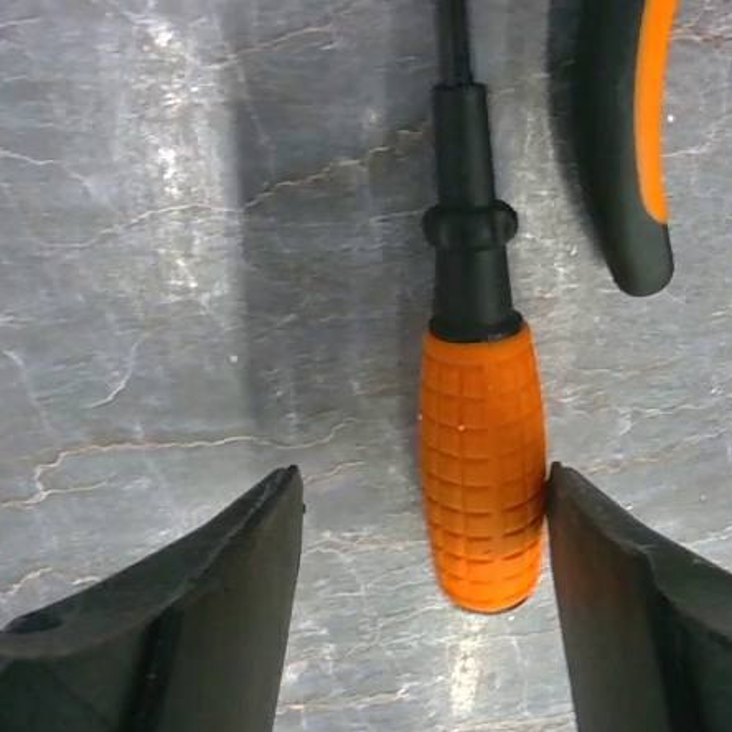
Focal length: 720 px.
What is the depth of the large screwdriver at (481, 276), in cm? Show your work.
Real span ≈ 10.3 cm
Edge pixels: (481, 84), (481, 612)
Span in the image = 612 − 84 = 528 px
Distance from the camera = focal length × real span / span in the image = 720 × 10.3 / 528 = 14.0 cm
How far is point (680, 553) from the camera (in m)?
0.10
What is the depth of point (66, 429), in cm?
15.0
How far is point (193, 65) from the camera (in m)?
0.12
